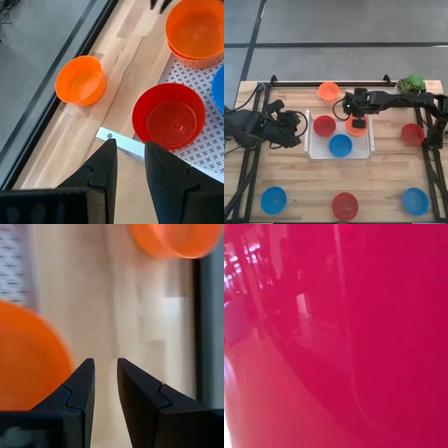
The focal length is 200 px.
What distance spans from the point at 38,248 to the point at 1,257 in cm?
3.6

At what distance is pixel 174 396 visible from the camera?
68 mm

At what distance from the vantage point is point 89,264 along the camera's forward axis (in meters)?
0.219

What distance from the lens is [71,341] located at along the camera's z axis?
215mm

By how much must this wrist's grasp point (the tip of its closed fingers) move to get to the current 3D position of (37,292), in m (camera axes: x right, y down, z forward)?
(-0.072, -0.061, 0.082)

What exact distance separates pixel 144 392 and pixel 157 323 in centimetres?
21.0

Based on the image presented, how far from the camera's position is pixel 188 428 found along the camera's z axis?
0.155 ft

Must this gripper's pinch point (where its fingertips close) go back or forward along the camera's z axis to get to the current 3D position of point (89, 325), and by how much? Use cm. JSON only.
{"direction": "forward", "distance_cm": 11.5}

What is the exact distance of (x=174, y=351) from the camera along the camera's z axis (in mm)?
292

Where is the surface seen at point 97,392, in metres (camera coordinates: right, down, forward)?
(-0.017, 0.065, 0.235)

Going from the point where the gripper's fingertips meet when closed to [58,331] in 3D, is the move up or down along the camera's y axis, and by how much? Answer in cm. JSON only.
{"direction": "up", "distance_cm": 2.2}

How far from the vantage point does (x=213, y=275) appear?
29.4cm

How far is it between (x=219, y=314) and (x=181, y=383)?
115 mm

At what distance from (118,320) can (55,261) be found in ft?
0.315

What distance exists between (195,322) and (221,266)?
9.1 centimetres

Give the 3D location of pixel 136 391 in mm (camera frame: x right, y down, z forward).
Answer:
(9, 21, 78)

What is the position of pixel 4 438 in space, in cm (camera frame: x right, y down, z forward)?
(-1.9, 1.8, 3.4)

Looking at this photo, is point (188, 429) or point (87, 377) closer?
point (188, 429)

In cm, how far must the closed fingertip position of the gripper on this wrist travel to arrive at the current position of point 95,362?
12.3

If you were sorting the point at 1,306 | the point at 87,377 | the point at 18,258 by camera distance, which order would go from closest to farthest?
the point at 87,377 → the point at 1,306 → the point at 18,258

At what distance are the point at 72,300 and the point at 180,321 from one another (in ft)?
0.525

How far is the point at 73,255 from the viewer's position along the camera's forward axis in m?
0.209

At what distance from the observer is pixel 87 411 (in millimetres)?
70

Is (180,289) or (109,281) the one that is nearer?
(109,281)

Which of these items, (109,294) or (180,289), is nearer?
(109,294)

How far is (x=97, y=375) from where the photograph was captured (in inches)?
9.19

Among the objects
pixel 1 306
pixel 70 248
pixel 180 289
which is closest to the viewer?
pixel 1 306
